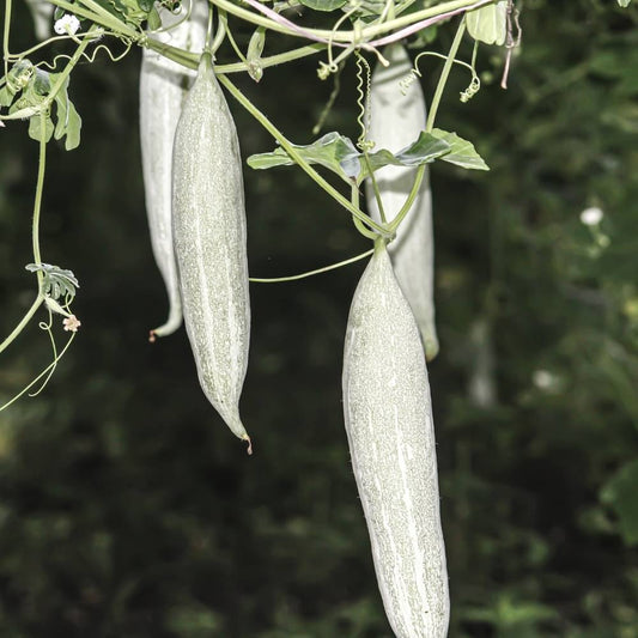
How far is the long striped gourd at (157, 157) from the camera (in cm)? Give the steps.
Endpoints: (185, 0), (153, 341)
Physical size ≈ 25.9 cm
Apparent size = √((185 − 153)² + (341 − 0)²) = 342 px
Focal length ≈ 2350 px
Distance from the camera = focal length × physical size ÷ apparent size = 2350 × 25.9 ÷ 342 = 178.0 cm
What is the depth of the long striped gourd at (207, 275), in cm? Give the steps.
Endpoints: (207, 53), (224, 422)
Physical size ≈ 25.0 cm
Apparent size = √((224 − 207)² + (422 − 53)²) = 369 px
Distance from the camera = focal length × physical size ÷ apparent size = 2350 × 25.0 ÷ 369 = 159.2 cm
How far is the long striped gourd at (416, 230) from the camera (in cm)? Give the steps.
Endpoints: (406, 51), (426, 357)
Physical size ≈ 24.3 cm
Apparent size = √((426 − 406)² + (357 − 51)²) = 307 px
Distance from the camera = focal length × physical size ÷ apparent size = 2350 × 24.3 ÷ 307 = 186.0 cm
